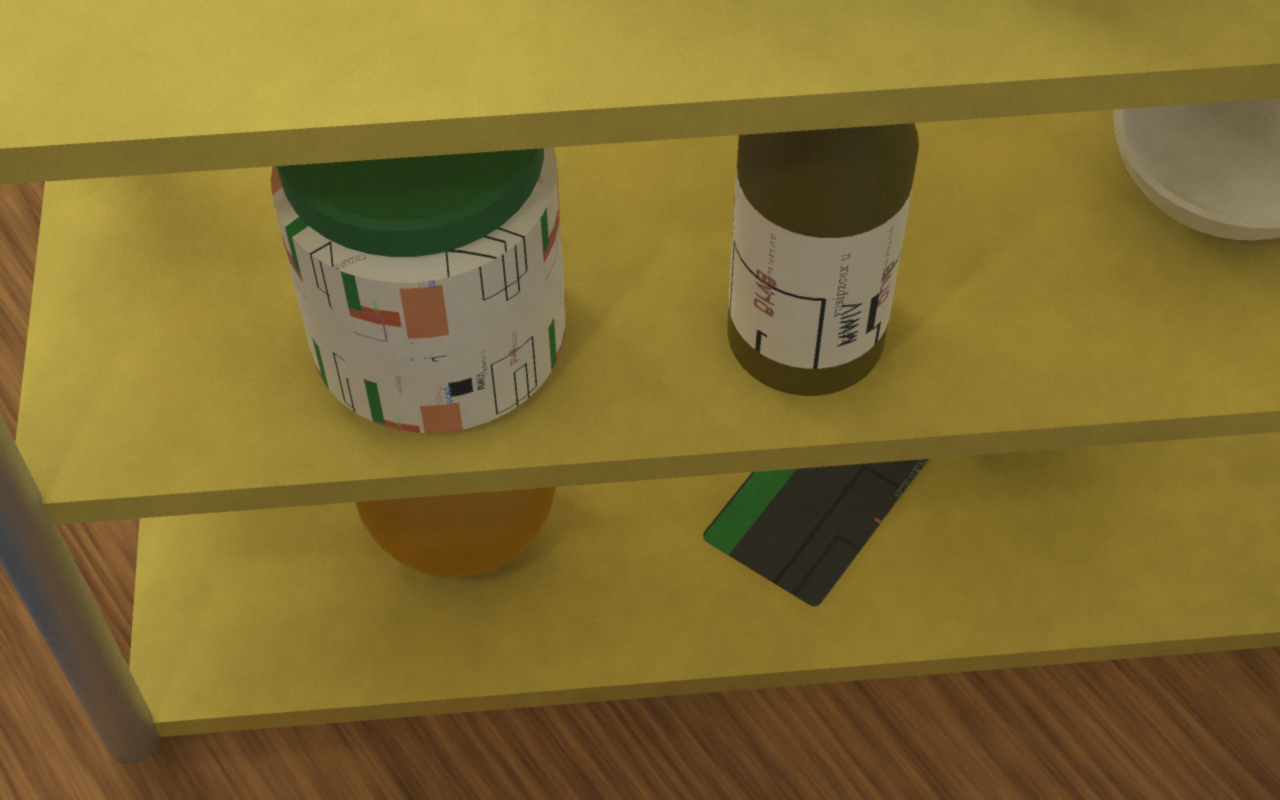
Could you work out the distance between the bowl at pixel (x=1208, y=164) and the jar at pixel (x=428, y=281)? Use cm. 28.1 centimetres
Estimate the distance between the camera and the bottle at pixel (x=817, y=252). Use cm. 53.7 centimetres
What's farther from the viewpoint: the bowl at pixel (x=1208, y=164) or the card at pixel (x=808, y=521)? the card
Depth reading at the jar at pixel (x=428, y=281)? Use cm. 52.0 centimetres
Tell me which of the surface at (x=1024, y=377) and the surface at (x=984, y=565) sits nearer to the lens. the surface at (x=1024, y=377)
